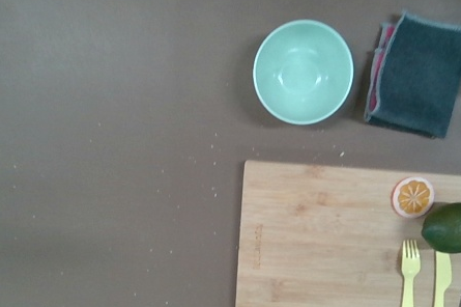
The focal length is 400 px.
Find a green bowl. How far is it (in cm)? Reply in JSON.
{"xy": [303, 64], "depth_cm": 51.3}
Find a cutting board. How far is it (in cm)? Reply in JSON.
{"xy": [323, 234], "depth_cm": 56.3}
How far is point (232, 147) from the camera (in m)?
0.553
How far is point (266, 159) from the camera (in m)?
0.555
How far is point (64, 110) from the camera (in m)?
0.546
